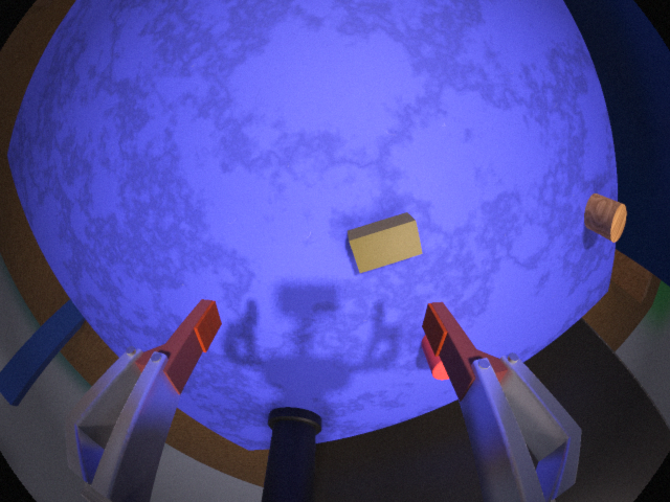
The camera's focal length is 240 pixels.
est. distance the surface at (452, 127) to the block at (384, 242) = 113 mm
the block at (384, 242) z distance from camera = 182 mm
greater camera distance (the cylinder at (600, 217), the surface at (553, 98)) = the cylinder at (600, 217)
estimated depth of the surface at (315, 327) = 246 mm
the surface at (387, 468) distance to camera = 392 mm
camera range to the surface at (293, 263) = 214 mm
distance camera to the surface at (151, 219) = 193 mm
